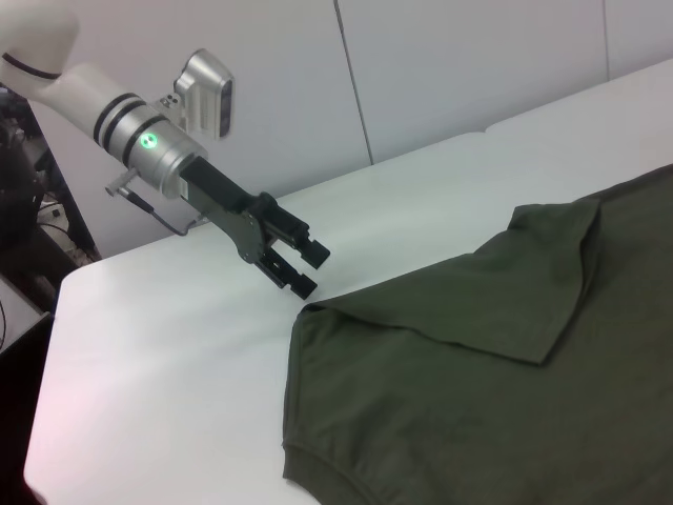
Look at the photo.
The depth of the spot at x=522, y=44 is 92.3 cm.
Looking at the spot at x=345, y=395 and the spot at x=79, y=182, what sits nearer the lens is the spot at x=345, y=395.
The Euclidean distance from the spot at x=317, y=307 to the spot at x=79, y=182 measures 43.4 cm.
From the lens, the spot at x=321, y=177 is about 91.6 cm away.
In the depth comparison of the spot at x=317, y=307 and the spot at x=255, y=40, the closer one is the spot at x=317, y=307.
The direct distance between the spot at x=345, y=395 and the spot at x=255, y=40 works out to 52.1 cm.
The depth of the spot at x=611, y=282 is 50.8 cm.
